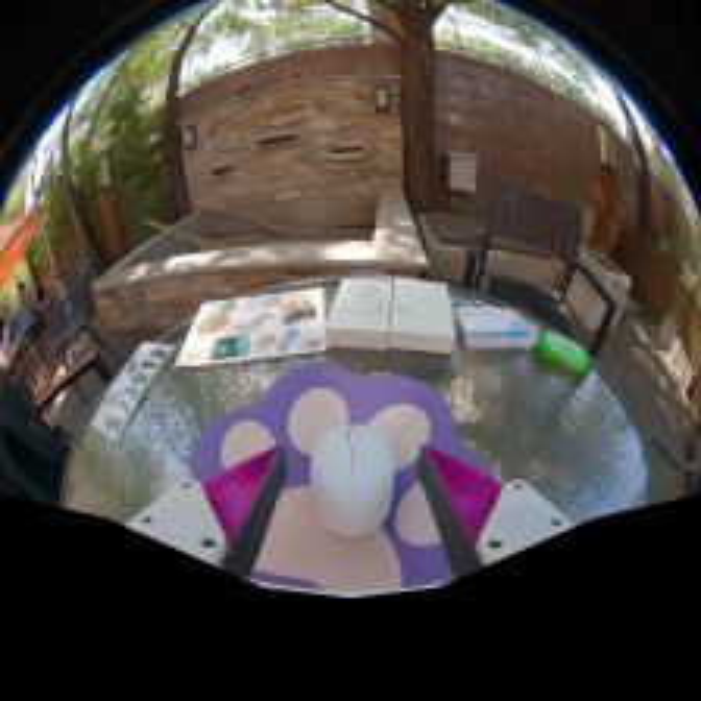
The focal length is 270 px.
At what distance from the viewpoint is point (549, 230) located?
90.5 cm

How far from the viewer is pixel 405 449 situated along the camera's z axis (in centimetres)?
22.8

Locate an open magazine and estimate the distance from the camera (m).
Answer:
(258, 323), 0.377 m

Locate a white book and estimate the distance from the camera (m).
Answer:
(364, 311), 0.339 m

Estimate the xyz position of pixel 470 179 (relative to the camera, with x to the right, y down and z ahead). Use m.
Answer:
(1.312, -1.855, 2.350)

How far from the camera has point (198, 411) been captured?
0.27 metres

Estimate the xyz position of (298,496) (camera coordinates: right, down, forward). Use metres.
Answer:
(-0.043, 0.120, 0.199)

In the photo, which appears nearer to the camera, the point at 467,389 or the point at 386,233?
the point at 467,389

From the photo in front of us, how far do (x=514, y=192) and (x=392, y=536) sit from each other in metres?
1.32

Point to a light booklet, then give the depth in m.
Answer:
[496, 323], 0.331 m

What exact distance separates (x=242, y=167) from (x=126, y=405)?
3166 mm

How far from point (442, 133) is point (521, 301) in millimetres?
2469

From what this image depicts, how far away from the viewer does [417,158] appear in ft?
7.04

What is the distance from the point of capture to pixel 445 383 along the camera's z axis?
11.11 inches

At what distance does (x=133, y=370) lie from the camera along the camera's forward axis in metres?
0.31

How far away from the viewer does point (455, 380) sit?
0.28m

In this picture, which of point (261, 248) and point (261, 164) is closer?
point (261, 248)

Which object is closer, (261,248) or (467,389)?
(467,389)

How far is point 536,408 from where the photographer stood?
0.809ft

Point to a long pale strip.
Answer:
[133, 386]

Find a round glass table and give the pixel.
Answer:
(189,424)

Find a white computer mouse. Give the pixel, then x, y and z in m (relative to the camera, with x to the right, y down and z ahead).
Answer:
(352, 477), at (0.001, 0.084, 0.168)

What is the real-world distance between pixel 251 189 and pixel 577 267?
10.247 ft
